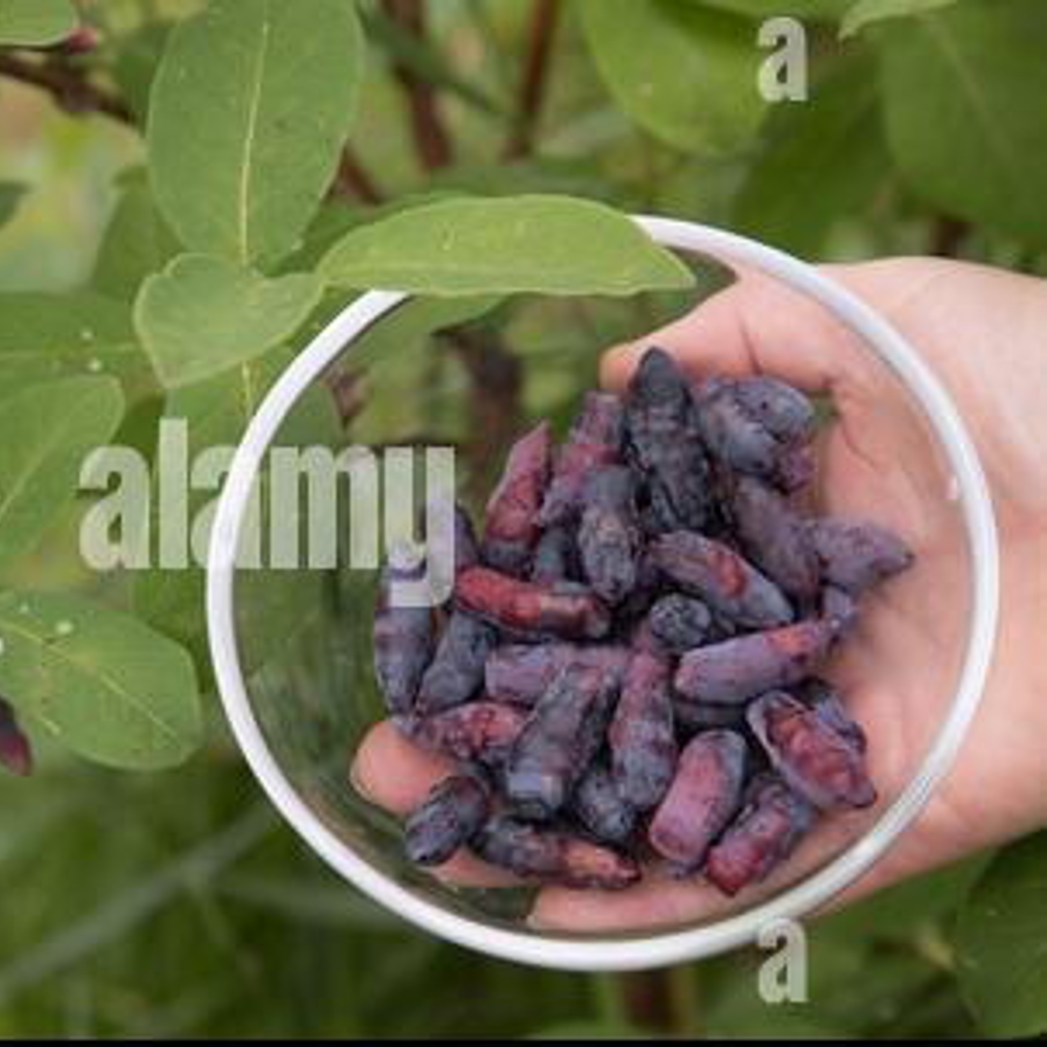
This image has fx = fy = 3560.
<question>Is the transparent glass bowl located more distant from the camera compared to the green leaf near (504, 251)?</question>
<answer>Yes.</answer>
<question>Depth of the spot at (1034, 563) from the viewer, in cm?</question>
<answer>61.1 centimetres.</answer>
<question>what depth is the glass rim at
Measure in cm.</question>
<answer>58.5 centimetres.</answer>
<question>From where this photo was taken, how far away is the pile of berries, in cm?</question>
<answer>59.4 centimetres.</answer>
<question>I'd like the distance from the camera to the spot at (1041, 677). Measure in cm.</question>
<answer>60.1 centimetres.</answer>
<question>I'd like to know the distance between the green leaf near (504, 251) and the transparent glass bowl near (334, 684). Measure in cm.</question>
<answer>12.8 centimetres.</answer>
